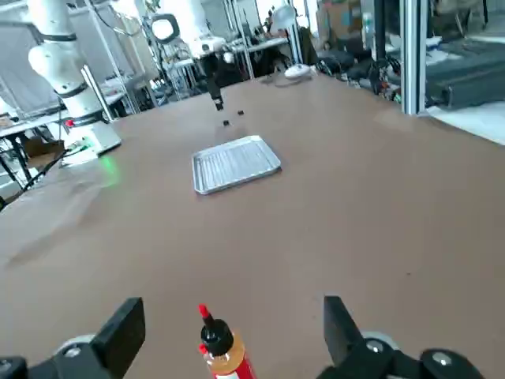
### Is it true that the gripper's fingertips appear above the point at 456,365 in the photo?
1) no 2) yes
2)

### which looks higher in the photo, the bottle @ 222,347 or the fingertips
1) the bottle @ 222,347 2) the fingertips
2)

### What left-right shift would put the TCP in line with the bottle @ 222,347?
0.6 inches left

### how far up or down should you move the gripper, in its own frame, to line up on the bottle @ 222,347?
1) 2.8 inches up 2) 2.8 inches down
2)

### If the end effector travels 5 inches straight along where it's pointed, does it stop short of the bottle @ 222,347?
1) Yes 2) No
2)

